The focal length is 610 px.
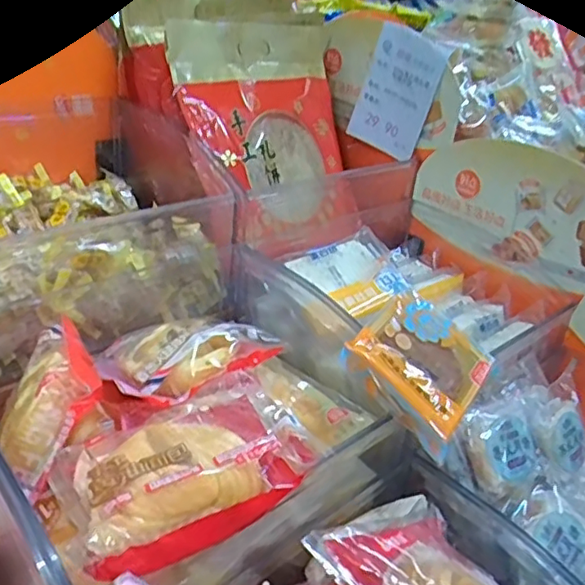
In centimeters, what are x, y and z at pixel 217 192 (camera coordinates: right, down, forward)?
(-7.6, -10.2, 62.4)

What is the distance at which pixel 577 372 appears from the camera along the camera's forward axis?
721 millimetres

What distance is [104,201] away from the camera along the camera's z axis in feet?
2.250

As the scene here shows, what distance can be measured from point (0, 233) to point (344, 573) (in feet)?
1.439

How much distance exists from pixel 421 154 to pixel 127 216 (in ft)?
1.222

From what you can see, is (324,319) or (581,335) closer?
(324,319)

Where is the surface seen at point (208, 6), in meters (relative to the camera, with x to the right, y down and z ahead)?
(-0.101, -0.343, 0.737)

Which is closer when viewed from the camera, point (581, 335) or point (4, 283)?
point (4, 283)

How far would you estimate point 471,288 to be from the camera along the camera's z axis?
0.750m

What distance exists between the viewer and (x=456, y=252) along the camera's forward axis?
763 mm

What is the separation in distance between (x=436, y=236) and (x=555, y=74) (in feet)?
1.549

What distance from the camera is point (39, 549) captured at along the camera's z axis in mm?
328

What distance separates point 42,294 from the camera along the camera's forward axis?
514 mm

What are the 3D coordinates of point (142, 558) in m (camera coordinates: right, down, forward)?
(-0.079, 0.141, 0.324)

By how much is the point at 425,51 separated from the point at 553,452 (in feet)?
1.546

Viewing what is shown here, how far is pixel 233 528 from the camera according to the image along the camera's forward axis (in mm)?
344

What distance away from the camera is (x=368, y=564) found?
1.232 feet

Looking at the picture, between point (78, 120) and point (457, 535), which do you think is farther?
point (78, 120)

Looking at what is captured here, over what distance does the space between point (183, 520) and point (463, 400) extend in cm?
24.7

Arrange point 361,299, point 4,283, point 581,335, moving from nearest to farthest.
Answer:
point 4,283 → point 361,299 → point 581,335

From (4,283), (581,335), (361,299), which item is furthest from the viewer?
(581,335)

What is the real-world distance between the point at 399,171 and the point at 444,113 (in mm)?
92

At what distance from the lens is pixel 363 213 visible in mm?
836
